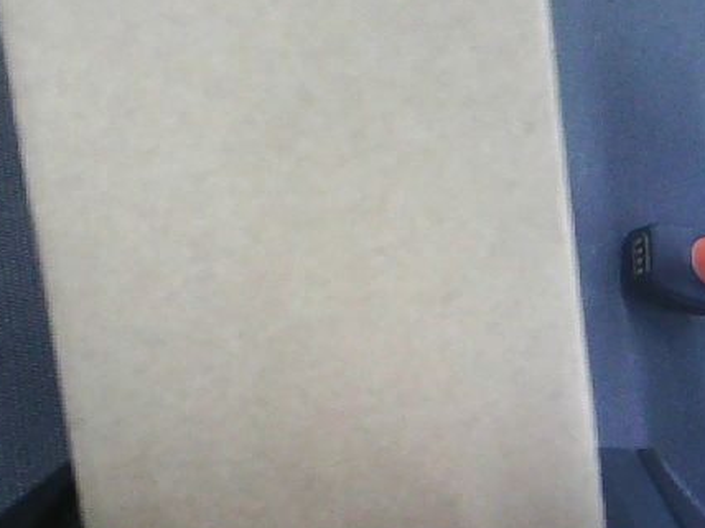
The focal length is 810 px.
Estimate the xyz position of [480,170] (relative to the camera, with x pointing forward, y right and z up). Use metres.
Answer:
(0.078, 0.012, 0.009)

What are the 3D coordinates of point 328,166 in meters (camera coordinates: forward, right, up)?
(0.077, -0.002, 0.009)

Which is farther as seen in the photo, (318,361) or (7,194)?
(7,194)

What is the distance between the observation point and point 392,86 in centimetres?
7.7

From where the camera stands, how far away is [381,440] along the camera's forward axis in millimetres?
77

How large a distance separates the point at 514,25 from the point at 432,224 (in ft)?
0.07

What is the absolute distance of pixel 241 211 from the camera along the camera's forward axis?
7.7cm

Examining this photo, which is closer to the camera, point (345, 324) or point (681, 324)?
point (345, 324)

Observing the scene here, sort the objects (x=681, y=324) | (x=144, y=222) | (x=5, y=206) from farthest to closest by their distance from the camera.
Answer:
1. (x=681, y=324)
2. (x=5, y=206)
3. (x=144, y=222)

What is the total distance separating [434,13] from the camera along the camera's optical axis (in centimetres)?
7.6

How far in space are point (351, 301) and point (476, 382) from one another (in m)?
0.01

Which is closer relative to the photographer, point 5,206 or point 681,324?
point 5,206

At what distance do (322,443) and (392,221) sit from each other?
0.073 feet

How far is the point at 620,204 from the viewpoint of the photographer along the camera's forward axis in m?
0.48

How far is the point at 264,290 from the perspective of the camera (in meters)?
0.08

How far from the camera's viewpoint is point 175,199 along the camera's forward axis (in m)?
0.08

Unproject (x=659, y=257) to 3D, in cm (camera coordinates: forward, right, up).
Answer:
(47.6, 17.9, 0.4)

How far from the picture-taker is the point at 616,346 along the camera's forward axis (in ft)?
1.53

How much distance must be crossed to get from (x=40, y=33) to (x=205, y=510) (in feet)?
0.15

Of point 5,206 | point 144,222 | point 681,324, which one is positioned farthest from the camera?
point 681,324

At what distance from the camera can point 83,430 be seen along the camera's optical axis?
0.253 feet
